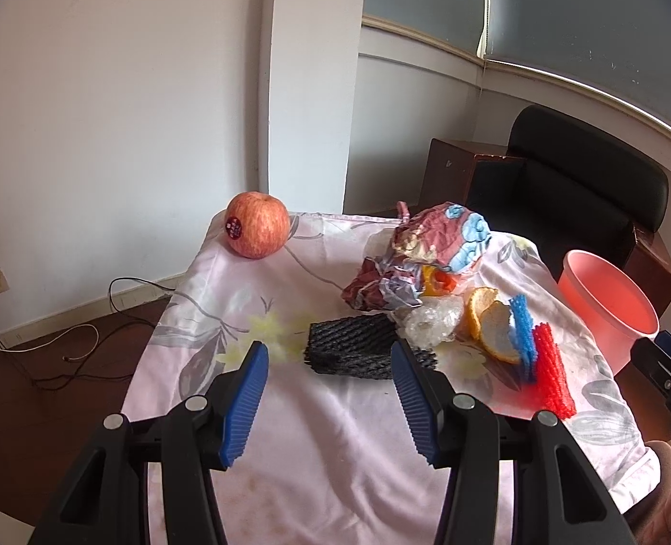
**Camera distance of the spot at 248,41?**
62.2 cm.

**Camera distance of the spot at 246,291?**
30.6 cm.

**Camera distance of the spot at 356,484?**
15.8 cm.

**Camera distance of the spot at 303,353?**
24.5 cm.

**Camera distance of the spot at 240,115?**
75.6 cm.

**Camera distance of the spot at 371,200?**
139.9 cm.

